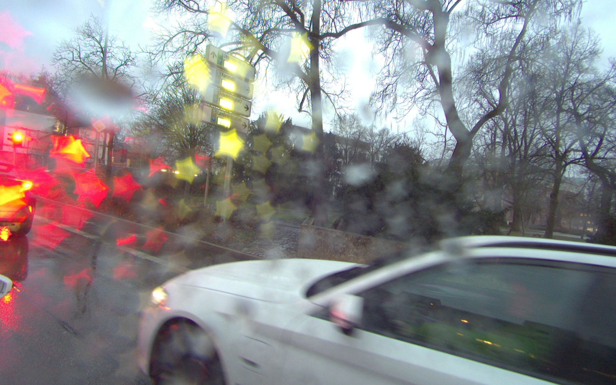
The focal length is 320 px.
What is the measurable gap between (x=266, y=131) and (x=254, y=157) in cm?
342

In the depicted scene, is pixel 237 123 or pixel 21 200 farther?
pixel 237 123

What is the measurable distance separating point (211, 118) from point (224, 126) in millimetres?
473

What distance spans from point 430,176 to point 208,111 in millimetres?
6467

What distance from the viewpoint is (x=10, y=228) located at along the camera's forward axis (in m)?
6.07

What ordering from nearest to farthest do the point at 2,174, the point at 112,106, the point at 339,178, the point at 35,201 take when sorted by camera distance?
the point at 2,174, the point at 35,201, the point at 112,106, the point at 339,178

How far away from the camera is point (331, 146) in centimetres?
4268

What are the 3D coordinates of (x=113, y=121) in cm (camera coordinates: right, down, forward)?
(-875, -344, 1413)

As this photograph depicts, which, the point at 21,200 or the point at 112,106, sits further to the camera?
the point at 112,106

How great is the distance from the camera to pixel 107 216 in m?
11.0

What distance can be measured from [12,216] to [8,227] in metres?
0.30

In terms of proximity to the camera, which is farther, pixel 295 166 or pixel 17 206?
pixel 295 166

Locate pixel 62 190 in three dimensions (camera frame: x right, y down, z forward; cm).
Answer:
(-1203, -51, 1541)

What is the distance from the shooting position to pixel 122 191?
43.4ft

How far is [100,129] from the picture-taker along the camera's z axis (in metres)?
13.9

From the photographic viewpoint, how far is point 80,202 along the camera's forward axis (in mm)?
13074

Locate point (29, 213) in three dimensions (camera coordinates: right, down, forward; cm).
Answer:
(-560, 25, 634)

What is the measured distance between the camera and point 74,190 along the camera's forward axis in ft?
52.9

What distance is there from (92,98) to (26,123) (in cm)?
5213

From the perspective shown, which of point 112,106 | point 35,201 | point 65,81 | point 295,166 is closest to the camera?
point 35,201

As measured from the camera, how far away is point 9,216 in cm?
605

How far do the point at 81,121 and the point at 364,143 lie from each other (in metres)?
35.7

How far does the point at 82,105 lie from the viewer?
1347cm
